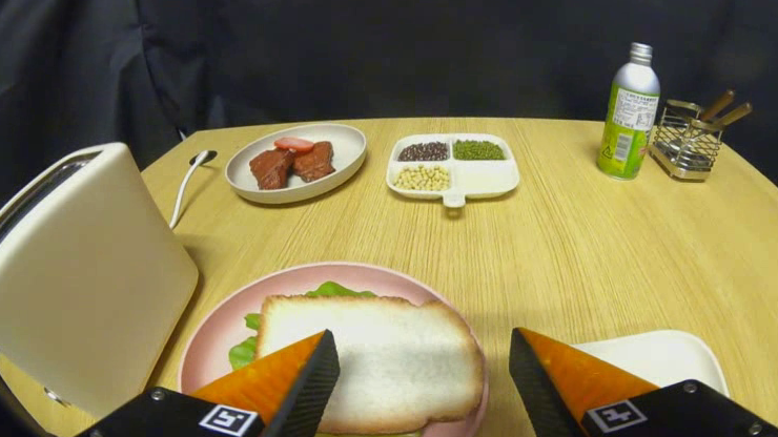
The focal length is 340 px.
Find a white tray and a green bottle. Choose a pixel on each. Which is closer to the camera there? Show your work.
White tray: at (483, 177), depth: about 42.1 cm
Green bottle: at (632, 106), depth: about 35.9 cm
Compare the depths: 35.9 < 42.1
Closer to the camera: green bottle
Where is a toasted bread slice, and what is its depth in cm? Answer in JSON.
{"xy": [422, 392], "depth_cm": 16.4}
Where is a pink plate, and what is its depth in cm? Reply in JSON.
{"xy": [221, 332], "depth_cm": 20.2}
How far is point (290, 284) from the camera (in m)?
0.251
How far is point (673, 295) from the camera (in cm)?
23.7
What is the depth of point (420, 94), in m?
0.722
